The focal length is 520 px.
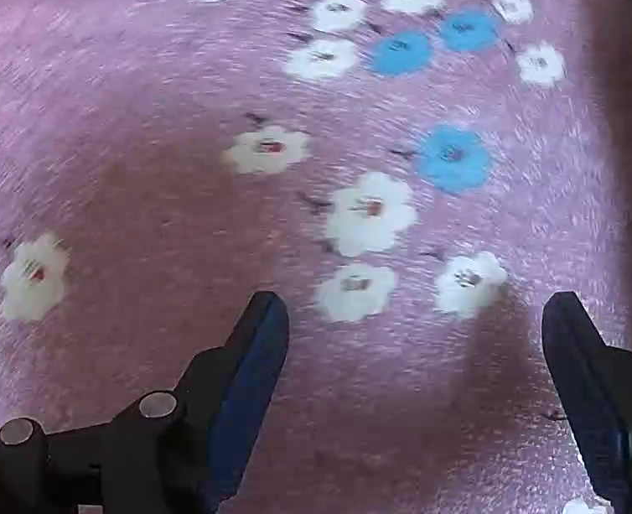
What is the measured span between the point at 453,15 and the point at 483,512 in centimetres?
16.7

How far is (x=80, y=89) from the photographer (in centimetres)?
15.8

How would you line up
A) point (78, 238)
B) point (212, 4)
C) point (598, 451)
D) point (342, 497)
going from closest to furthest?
point (598, 451) < point (342, 497) < point (78, 238) < point (212, 4)

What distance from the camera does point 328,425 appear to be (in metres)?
0.127

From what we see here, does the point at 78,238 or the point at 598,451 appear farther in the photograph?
the point at 78,238

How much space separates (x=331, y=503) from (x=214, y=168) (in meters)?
0.098

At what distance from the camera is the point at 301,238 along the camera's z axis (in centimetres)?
14.3

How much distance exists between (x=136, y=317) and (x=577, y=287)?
4.94 inches

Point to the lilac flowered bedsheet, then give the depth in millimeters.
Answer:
(128,129), 154 millimeters

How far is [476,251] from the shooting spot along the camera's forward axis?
0.467ft

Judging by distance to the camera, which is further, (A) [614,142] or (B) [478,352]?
(A) [614,142]

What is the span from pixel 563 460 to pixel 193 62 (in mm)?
167

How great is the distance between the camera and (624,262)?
0.141m

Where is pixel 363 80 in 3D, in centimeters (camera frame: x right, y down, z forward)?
(1.5, -5.7, 16.1)

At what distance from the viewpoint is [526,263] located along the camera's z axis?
0.463ft

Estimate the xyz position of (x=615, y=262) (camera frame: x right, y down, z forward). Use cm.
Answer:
(9.2, 0.4, 14.1)

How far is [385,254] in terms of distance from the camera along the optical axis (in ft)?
0.466

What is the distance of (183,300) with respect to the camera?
0.450 feet
